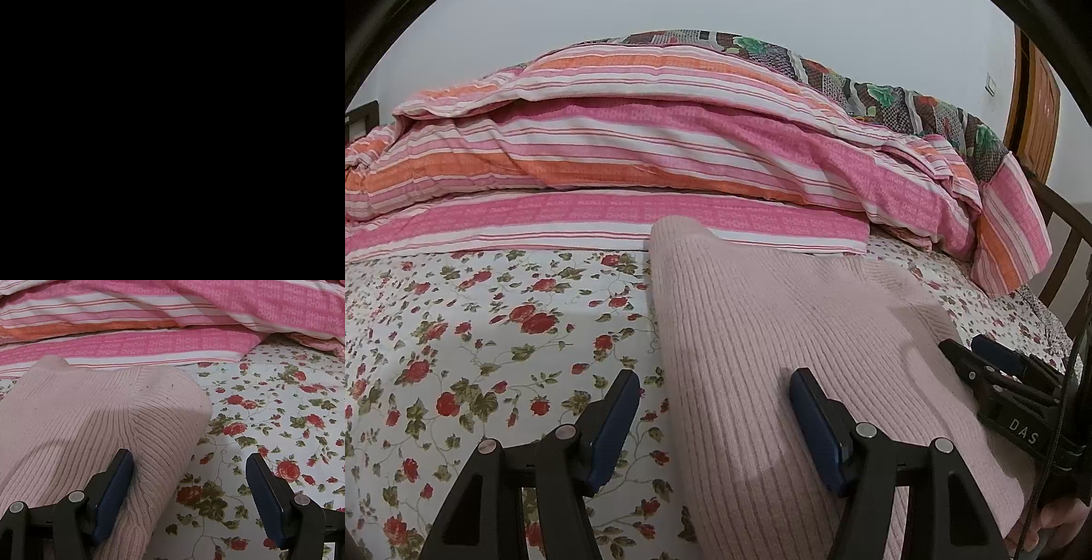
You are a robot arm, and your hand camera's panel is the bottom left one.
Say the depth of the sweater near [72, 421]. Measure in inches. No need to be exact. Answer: approximately 6 in
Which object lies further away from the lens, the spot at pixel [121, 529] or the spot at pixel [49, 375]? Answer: the spot at pixel [49, 375]
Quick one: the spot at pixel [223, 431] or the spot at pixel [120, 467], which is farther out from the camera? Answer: the spot at pixel [223, 431]
